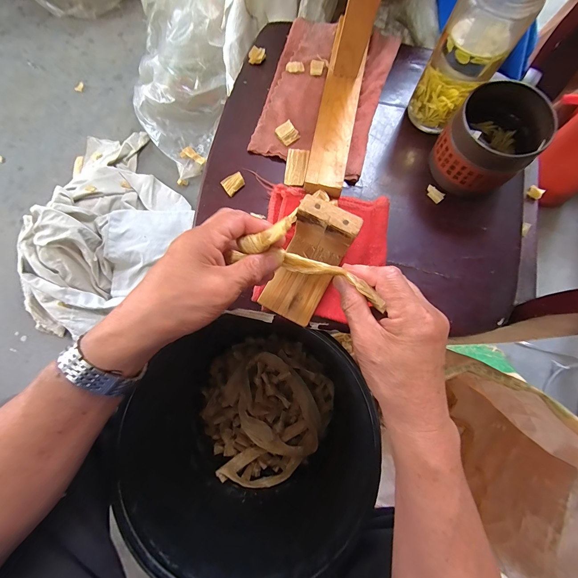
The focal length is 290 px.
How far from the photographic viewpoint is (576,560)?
396 millimetres

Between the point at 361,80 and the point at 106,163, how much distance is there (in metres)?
0.799

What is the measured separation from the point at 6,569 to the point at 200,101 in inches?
36.04

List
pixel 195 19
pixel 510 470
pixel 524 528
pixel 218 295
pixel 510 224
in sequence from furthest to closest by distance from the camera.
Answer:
pixel 195 19, pixel 510 470, pixel 524 528, pixel 510 224, pixel 218 295

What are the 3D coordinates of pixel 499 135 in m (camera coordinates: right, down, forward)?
(0.254, -0.185, 0.343)

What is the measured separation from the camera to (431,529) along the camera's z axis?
0.204 metres

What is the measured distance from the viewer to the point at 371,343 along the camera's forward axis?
0.226 meters

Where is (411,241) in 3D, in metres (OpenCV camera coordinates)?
(0.149, -0.058, 0.348)

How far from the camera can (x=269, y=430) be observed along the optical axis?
567mm

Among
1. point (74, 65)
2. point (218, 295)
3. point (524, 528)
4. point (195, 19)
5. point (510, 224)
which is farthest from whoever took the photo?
point (74, 65)

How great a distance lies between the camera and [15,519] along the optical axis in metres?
0.199

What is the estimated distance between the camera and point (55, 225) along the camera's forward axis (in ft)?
2.170

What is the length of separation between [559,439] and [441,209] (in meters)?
0.385

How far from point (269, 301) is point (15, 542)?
27.2 centimetres

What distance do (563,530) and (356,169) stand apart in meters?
0.588

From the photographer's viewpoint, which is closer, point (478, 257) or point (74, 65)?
point (478, 257)

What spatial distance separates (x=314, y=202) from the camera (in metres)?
0.265

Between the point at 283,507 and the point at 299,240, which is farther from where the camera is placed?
the point at 283,507

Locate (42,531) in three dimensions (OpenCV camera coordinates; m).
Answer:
(-0.221, 0.218, 0.256)

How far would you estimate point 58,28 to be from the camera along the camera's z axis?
1009 millimetres

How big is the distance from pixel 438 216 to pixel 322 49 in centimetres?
28.7

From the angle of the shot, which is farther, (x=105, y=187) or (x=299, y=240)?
(x=105, y=187)

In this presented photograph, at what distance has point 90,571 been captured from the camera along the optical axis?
29.3 cm
